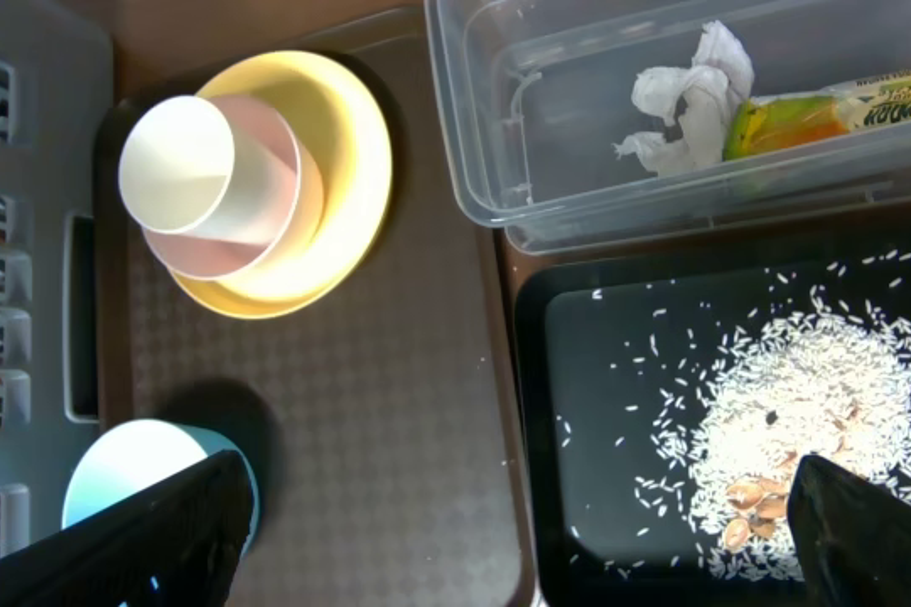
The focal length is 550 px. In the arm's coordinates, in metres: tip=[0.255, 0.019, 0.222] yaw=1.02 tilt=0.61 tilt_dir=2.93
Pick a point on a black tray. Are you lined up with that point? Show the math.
Black tray: at (603, 371)
Going straight down, the gripper lands at: (606, 418)
Error right in the image ≈ -0.001 m
Error up in the image ≈ 0.026 m
Image right, in the arm's axes = (cos(yaw), sin(yaw)) = (cos(1.02), sin(1.02)) = (0.523, 0.852)
Image up, in the arm's axes = (-sin(yaw), cos(yaw)) = (-0.852, 0.523)
Move = error right * image right + error up * image up = -0.001 * (0.523, 0.852) + 0.026 * (-0.852, 0.523) = (-0.023, 0.013) m
New position = tip + move = (0.255, 0.019) + (-0.023, 0.013) = (0.232, 0.032) m
Distance to move = sqrt((-0.023)^2 + 0.013^2) = 0.026 m
Lined up (within 0.02 m)? 0.026 >= 0.02, so no
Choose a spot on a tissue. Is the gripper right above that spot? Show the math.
Tissue: at (692, 100)
Going straight down, the gripper lands at: (606, 418)
Error right in the image ≈ 0.051 m
Error up in the image ≈ 0.169 m
Image right, in the arm's axes = (cos(yaw), sin(yaw)) = (cos(1.02), sin(1.02)) = (0.523, 0.852)
Image up, in the arm's axes = (-sin(yaw), cos(yaw)) = (-0.852, 0.523)
Move = error right * image right + error up * image up = 0.051 * (0.523, 0.852) + 0.169 * (-0.852, 0.523) = (-0.117, 0.132) m
New position = tip + move = (0.255, 0.019) + (-0.117, 0.132) = (0.138, 0.151) m
Distance to move = sqrt((-0.117)^2 + 0.132^2) = 0.176 m
Lined up (within 0.02 m)? 0.176 >= 0.02, so no
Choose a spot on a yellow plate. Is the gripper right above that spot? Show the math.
Yellow plate: at (341, 221)
Going straight down, the gripper lands at: (606, 418)
Error right in the image ≈ -0.171 m
Error up in the image ≈ 0.125 m
Image right, in the arm's axes = (cos(yaw), sin(yaw)) = (cos(1.02), sin(1.02)) = (0.523, 0.852)
Image up, in the arm's axes = (-sin(yaw), cos(yaw)) = (-0.852, 0.523)
Move = error right * image right + error up * image up = -0.171 * (0.523, 0.852) + 0.125 * (-0.852, 0.523) = (-0.196, -0.080) m
New position = tip + move = (0.255, 0.019) + (-0.196, -0.080) = (0.059, -0.061) m
Distance to move = sqrt((-0.196)^2 + (-0.080)^2) = 0.212 m
Lined up (within 0.02 m)? 0.212 >= 0.02, so no
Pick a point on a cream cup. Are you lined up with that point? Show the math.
Cream cup: at (206, 169)
Going straight down, the gripper lands at: (606, 418)
Error right in the image ≈ -0.206 m
Error up in the image ≈ 0.134 m
Image right, in the arm's axes = (cos(yaw), sin(yaw)) = (cos(1.02), sin(1.02)) = (0.523, 0.852)
Image up, in the arm's axes = (-sin(yaw), cos(yaw)) = (-0.852, 0.523)
Move = error right * image right + error up * image up = -0.206 * (0.523, 0.852) + 0.134 * (-0.852, 0.523) = (-0.222, -0.105) m
New position = tip + move = (0.255, 0.019) + (-0.222, -0.105) = (0.033, -0.086) m
Distance to move = sqrt((-0.222)^2 + (-0.105)^2) = 0.246 m
Lined up (within 0.02 m)? 0.246 >= 0.02, so no
